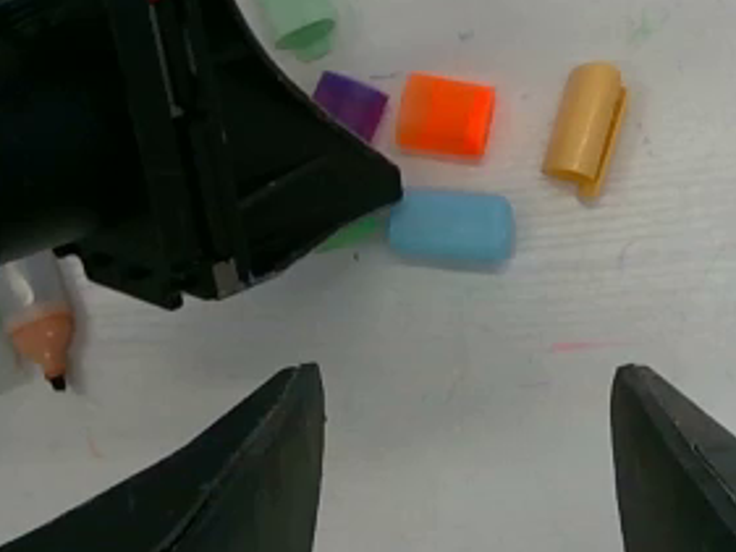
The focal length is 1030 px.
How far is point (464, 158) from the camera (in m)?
0.36
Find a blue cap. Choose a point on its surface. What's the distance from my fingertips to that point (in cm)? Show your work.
Where the fingertips would meet: at (464, 357), depth ≈ 14.9 cm
Blue cap: at (467, 228), depth ≈ 34.4 cm
Forward = object depth - fingertip depth = 34.4 - 14.9 = 19.5 cm
Right of the fingertips ≈ -0.1 cm
Down from the fingertips ≈ -1.9 cm
Distance = √(forward² + right² + down²) = √(19.5² + (-0.1)² + (-1.9)²) = 19.6 cm
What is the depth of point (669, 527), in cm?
10.9
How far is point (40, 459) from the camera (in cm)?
36.7
